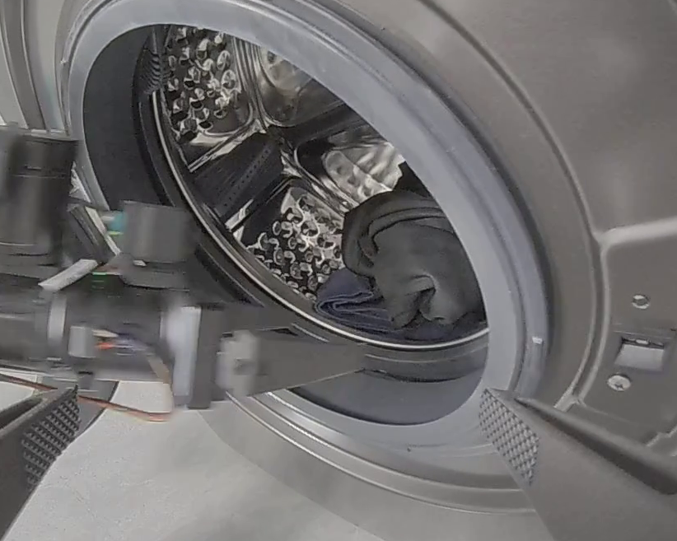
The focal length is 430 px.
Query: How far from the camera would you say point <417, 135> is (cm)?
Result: 12.1
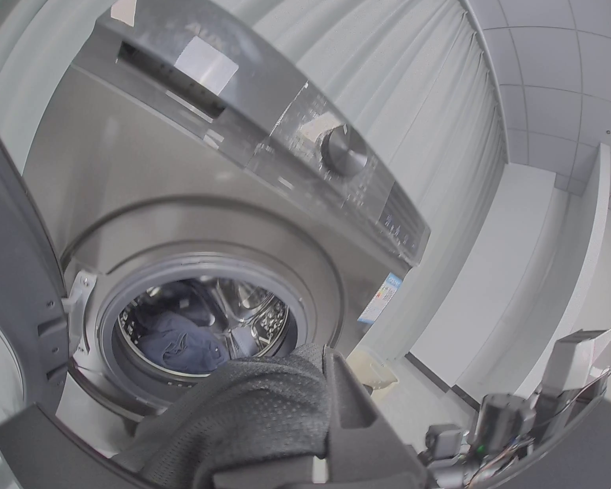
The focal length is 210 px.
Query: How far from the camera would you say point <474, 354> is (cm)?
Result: 162.5
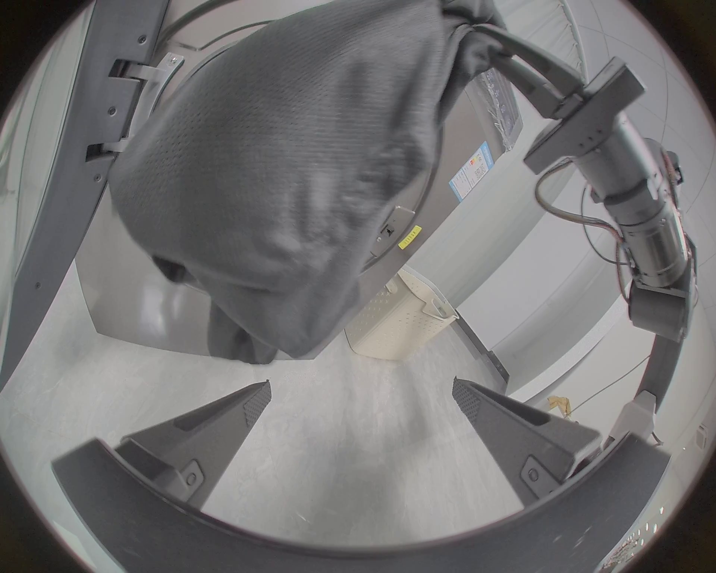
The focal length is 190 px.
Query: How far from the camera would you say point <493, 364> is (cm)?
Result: 205.8
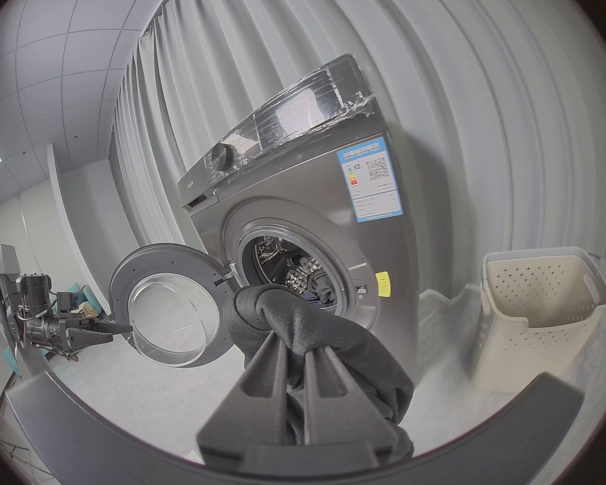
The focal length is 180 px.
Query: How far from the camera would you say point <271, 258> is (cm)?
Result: 80.4
